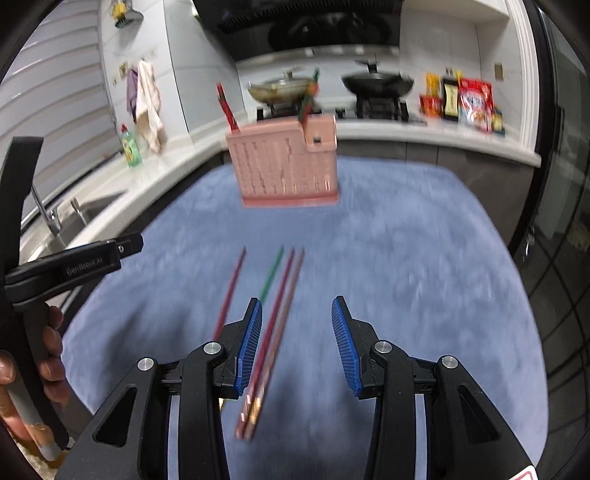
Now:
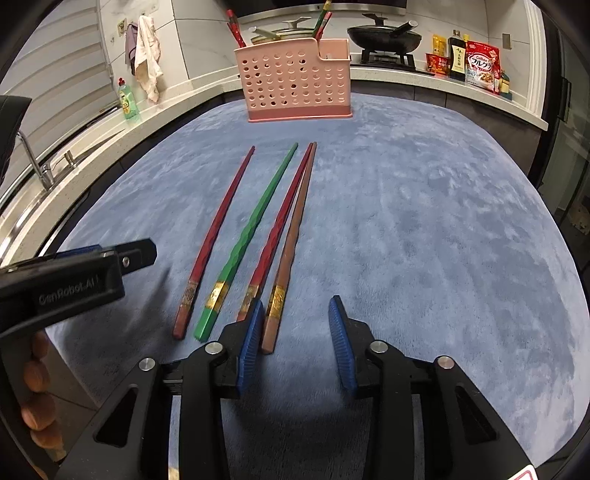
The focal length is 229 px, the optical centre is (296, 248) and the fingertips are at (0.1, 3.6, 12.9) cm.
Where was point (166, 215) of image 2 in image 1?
[174, 319]
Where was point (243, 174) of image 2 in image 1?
[236, 285]
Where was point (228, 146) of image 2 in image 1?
[222, 241]
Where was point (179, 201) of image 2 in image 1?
[184, 305]
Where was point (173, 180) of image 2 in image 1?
[176, 276]
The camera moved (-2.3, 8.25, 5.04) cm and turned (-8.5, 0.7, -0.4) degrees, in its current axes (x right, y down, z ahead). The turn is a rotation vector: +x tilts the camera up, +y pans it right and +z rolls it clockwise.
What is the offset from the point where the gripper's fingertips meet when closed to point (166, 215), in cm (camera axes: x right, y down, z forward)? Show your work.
Match in image 1: (174, 319)
Lens distortion: too large to triangulate
Depth: about 20.1 cm
Right of the camera: about -13.1 cm
Down from the camera: about -3.2 cm
From the fingertips = (right, down, depth) - fingertips = (-13.1, -3.2, 20.1) - (0.1, 3.6, 12.9) = (-13.2, -6.8, 7.2) cm
If I closed now, would that point be between the fingertips? no
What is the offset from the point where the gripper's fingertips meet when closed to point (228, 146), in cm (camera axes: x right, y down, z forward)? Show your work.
Match in image 1: (222, 241)
Lens distortion: too large to triangulate
Depth: about 29.2 cm
Right of the camera: about -9.7 cm
Down from the camera: about -14.4 cm
From the fingertips = (right, down, depth) - fingertips = (-9.7, -14.4, 29.2) - (0.1, 3.6, 12.9) = (-9.8, -18.0, 16.3) cm
If I closed now, would that point be between the fingertips? no
